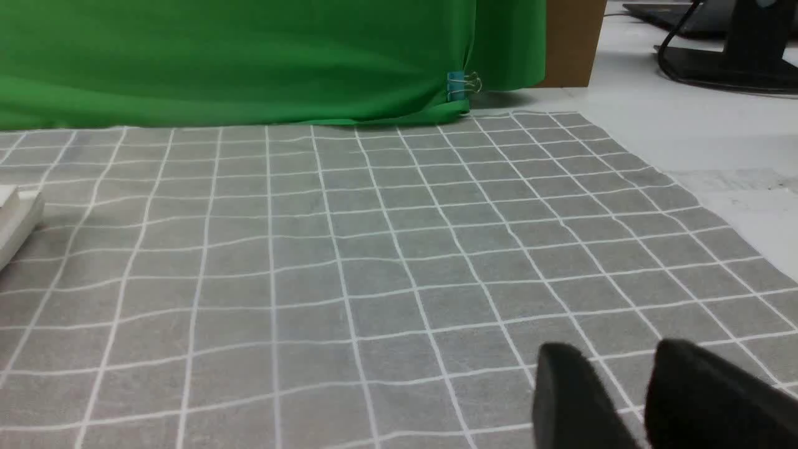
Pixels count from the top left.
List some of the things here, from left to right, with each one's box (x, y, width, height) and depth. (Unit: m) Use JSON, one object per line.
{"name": "green cloth", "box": [0, 0, 545, 129], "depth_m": 0.569}
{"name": "white plastic object", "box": [0, 185, 44, 84], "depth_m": 0.395}
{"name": "blue binder clip", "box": [447, 71, 36, 31], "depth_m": 0.621}
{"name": "brown cardboard box", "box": [534, 0, 72, 87], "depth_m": 0.692}
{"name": "black monitor stand", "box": [662, 0, 136, 91], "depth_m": 0.749}

